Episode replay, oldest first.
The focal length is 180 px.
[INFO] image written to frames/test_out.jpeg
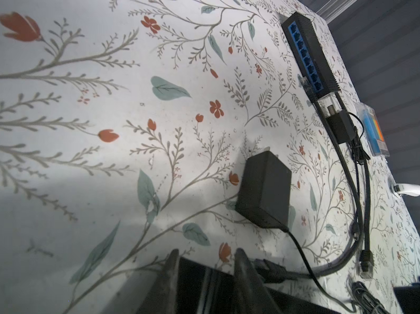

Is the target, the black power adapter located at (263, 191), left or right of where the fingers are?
right
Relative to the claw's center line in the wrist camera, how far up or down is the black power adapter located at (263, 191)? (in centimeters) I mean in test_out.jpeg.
0.9 up
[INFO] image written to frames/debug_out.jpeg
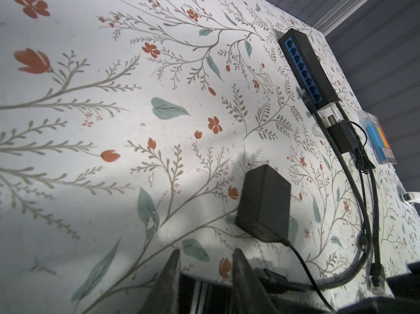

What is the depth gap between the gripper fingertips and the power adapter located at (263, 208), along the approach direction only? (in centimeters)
4.0
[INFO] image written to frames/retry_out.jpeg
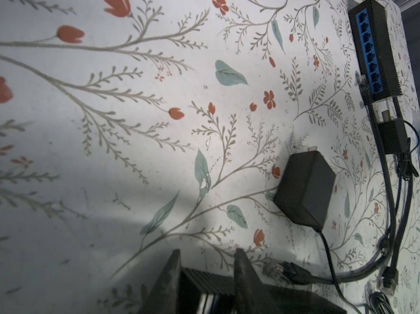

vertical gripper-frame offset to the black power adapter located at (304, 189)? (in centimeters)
0.9 up
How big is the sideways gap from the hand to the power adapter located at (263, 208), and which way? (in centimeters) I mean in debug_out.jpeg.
4.2 right
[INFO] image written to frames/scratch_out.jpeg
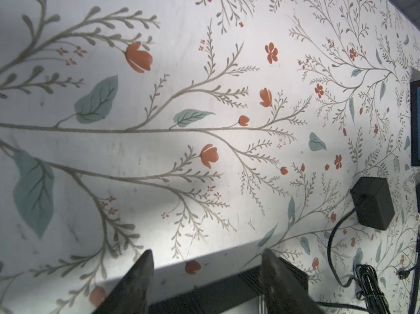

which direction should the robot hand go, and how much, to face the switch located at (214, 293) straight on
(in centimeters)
0.6 right, 4.7 down
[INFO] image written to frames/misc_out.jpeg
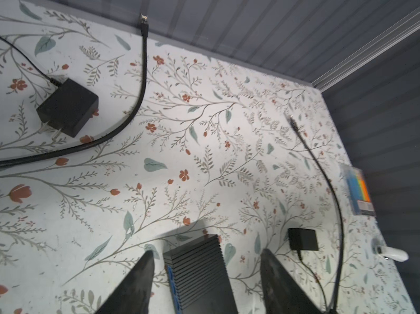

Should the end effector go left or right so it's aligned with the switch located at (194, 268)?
left
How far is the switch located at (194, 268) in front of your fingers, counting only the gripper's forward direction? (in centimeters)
6.9
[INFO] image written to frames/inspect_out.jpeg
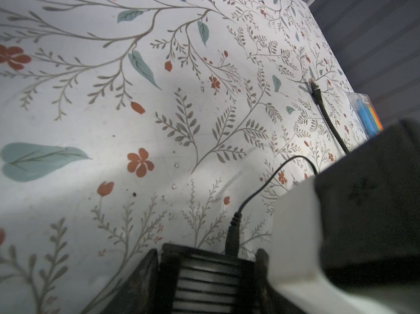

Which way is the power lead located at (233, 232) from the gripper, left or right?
right
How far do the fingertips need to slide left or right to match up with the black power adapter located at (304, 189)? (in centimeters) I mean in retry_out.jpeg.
7.4 right
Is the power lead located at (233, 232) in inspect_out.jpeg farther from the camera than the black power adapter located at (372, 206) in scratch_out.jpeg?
no
